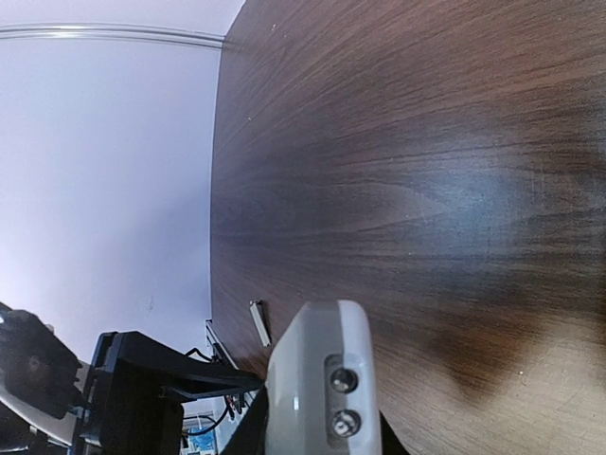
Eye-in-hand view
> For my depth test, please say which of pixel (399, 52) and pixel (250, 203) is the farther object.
pixel (250, 203)
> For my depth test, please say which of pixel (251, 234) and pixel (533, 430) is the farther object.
pixel (251, 234)
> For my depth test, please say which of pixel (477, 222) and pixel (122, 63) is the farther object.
pixel (122, 63)
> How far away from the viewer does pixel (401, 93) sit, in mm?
185mm
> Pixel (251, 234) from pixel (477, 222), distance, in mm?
338mm
